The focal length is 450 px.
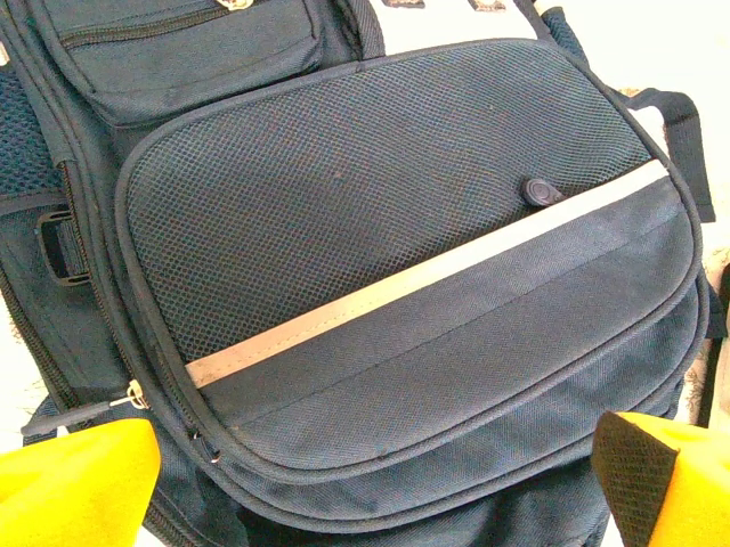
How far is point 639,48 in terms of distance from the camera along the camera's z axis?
40.8cm

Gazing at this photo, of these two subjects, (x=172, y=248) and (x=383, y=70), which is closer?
(x=172, y=248)

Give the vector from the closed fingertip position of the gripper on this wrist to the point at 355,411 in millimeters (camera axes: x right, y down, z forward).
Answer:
(-7, 15, 65)

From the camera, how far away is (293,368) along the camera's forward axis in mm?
158

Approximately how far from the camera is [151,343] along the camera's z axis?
157 millimetres

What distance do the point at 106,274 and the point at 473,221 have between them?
14.9 centimetres

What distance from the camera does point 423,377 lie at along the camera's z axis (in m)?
0.165

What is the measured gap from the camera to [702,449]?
7.2 centimetres

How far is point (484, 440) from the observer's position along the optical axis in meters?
0.175

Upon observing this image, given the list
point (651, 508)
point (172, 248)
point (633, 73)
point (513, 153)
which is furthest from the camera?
point (633, 73)

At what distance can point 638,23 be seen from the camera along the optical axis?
1.367 feet

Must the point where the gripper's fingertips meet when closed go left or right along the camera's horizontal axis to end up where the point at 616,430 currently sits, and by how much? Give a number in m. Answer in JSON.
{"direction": "right", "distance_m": 0.047}

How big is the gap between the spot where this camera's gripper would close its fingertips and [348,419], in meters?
0.067

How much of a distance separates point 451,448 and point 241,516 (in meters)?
0.088

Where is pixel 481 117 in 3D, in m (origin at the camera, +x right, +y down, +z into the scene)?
(0.053, -0.073, 0.206)

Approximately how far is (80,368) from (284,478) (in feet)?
0.320

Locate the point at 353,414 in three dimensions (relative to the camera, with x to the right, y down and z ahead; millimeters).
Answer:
(-6, 50, 159)

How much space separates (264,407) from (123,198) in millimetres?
94

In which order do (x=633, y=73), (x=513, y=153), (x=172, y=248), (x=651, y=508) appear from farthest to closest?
(x=633, y=73), (x=513, y=153), (x=172, y=248), (x=651, y=508)

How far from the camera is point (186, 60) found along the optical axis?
19.5 cm

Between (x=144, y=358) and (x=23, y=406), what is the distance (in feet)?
0.310

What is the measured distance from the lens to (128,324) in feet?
0.557

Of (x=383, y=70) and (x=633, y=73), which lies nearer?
(x=383, y=70)

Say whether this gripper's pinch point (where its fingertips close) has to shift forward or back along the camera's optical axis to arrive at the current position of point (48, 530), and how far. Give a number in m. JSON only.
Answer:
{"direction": "back", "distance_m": 0.030}

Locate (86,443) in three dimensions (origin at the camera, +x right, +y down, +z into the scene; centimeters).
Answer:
(-5.0, 3.0, 7.8)

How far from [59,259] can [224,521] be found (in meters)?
0.126

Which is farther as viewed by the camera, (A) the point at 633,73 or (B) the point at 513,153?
(A) the point at 633,73
